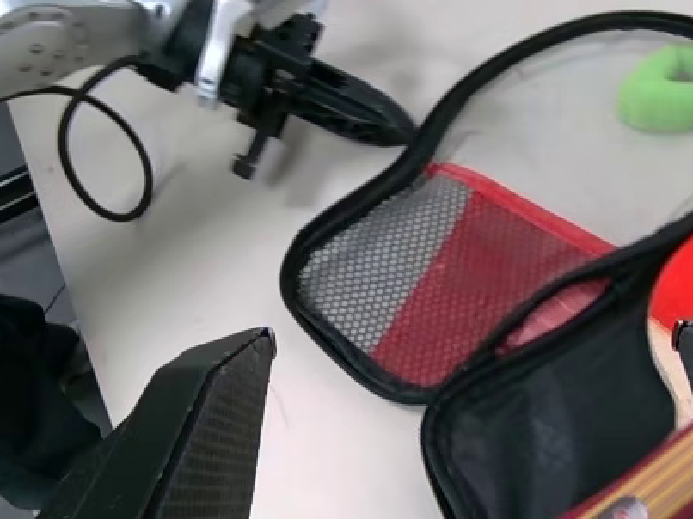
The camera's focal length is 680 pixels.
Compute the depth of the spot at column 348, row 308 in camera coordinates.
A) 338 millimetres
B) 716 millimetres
A
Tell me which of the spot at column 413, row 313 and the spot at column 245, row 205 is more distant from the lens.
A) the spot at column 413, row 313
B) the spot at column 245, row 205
B
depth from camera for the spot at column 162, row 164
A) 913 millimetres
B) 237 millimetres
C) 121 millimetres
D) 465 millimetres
D
